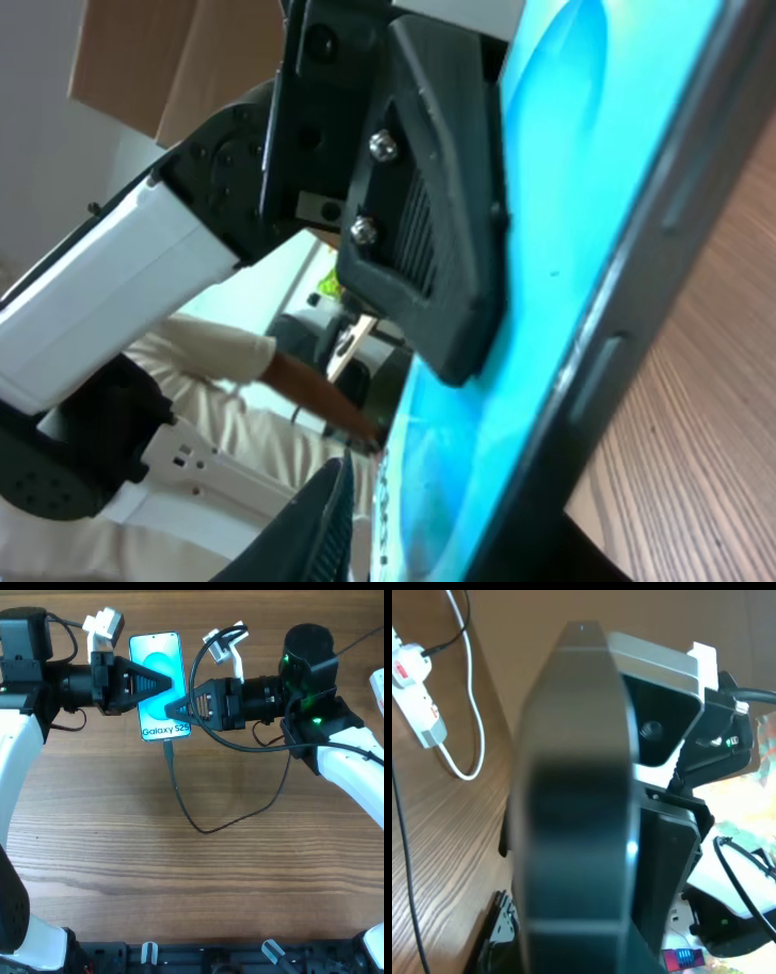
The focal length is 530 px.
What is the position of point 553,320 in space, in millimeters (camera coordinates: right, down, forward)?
(19, 3, 59)

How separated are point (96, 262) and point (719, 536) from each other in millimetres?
408

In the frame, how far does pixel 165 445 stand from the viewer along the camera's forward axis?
36.7 cm

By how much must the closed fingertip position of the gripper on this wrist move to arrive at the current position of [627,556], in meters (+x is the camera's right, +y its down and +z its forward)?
(0.179, 0.172, 0.298)

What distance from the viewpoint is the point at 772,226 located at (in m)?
0.406

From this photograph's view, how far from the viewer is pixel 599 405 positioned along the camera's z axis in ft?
0.182

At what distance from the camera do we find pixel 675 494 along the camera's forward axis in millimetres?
378

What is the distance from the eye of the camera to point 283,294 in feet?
8.833

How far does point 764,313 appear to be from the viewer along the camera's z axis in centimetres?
37.7

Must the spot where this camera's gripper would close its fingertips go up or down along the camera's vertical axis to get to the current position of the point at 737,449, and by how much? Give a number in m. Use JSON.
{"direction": "down", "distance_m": 0.077}

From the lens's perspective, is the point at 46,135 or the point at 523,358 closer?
the point at 523,358

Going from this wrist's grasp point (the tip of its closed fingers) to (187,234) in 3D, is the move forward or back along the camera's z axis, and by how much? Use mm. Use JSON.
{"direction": "forward", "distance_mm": 149}

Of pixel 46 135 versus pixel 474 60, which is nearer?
pixel 474 60

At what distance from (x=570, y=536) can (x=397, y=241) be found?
7.3cm

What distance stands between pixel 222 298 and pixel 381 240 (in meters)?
2.691

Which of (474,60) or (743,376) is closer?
(474,60)

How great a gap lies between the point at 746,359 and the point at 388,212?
0.375 metres

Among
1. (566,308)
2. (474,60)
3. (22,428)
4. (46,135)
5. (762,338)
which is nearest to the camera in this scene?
(566,308)

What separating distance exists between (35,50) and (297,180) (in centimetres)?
331.1

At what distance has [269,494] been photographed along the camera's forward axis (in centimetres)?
40.8

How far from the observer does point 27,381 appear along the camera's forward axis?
0.303 meters

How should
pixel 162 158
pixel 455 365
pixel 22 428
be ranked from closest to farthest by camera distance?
pixel 455 365 < pixel 162 158 < pixel 22 428

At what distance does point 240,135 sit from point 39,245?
3.401 meters

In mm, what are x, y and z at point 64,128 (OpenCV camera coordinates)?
(-1693, -854, 2855)

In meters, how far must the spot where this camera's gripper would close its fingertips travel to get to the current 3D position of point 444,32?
0.090

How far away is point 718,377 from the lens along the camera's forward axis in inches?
15.28

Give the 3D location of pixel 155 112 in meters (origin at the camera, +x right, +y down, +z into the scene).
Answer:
(-0.383, -0.297, 0.896)
